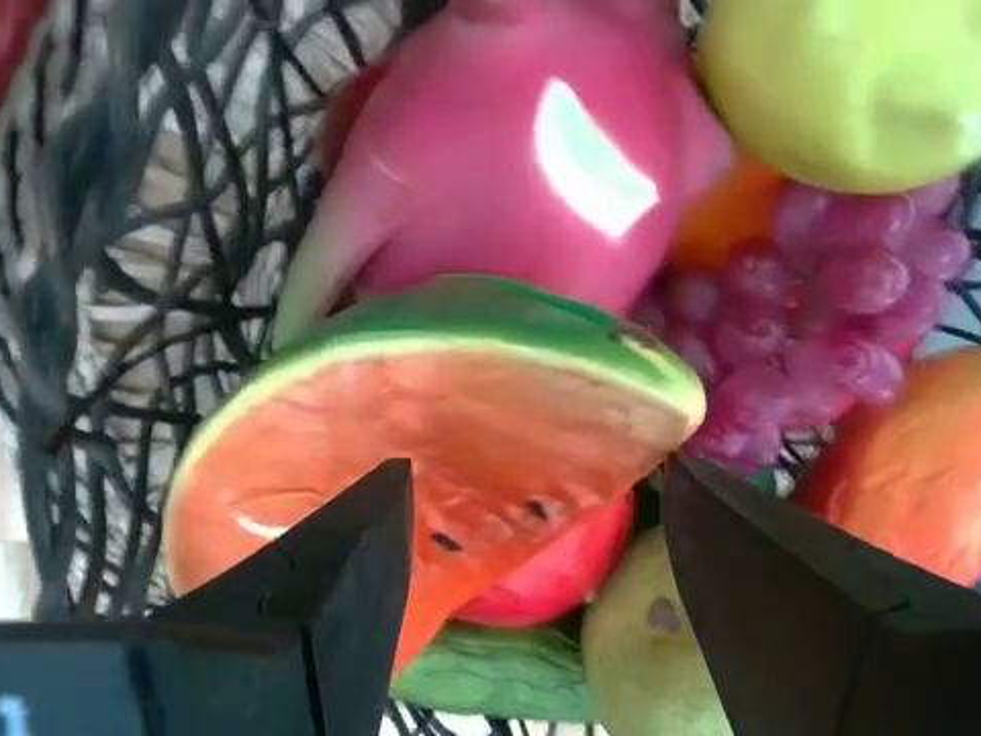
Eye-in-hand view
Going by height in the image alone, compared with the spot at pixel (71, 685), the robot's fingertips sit higher.
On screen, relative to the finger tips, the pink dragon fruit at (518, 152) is higher.
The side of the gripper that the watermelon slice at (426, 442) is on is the left.
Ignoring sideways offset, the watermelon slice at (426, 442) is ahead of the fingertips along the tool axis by 10 mm.
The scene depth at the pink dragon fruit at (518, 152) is 135 mm.
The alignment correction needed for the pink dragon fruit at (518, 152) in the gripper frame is 1 mm left and 50 mm up.
